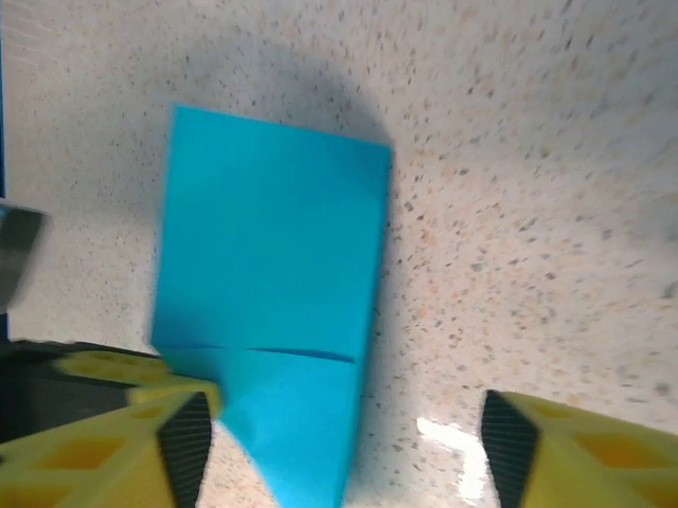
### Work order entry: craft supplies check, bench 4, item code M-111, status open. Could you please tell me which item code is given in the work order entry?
The item code in the work order is M-111.

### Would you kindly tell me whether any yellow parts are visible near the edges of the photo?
Yes, there are yellow parts visible near the bottom edges.

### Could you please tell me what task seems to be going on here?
Handling or folding a blue sheet

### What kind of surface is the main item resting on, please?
A pale, speckled surface

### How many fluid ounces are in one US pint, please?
16 fluid ounces

### How much distance lies between the spot at (270, 243) and the surface at (78, 320), point to point? Roughly is fine. Use a full sentence.
The distance from the spot at (270, 243) to the surface at (78, 320) is 14 in.

### How far into the scene is the surface at (121, 377), counting from the camera? Roughly is fine. Use a full sentence.
The surface at (121, 377) has a depth from the camera of 6 in.

